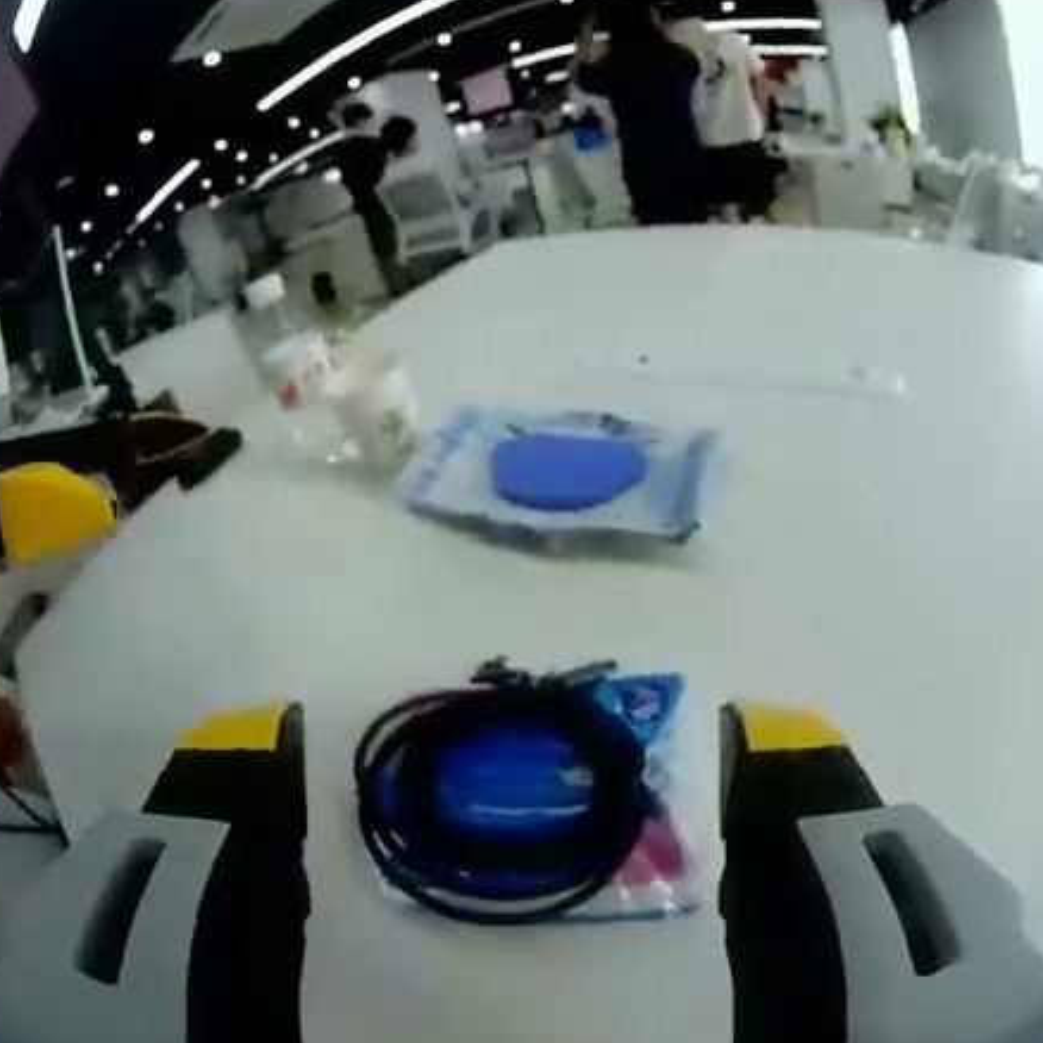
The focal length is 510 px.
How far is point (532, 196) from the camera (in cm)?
312.5
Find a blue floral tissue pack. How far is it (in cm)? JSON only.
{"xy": [532, 477], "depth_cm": 32.5}
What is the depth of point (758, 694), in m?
0.19
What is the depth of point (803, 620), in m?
0.20
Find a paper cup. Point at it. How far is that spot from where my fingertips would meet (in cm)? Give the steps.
Where the fingertips would meet: at (550, 696), depth: about 12.8 cm
Paper cup: at (367, 394), depth: about 35.5 cm
Forward = object depth - fingertip depth = 35.5 - 12.8 = 22.7 cm
Right of the fingertips: about -11.4 cm
Down from the fingertips: about -12.6 cm
Total distance = sqrt(forward^2 + right^2 + down^2) = sqrt(22.7^2 + (-11.4)^2 + (-12.6)^2) = 28.4 cm
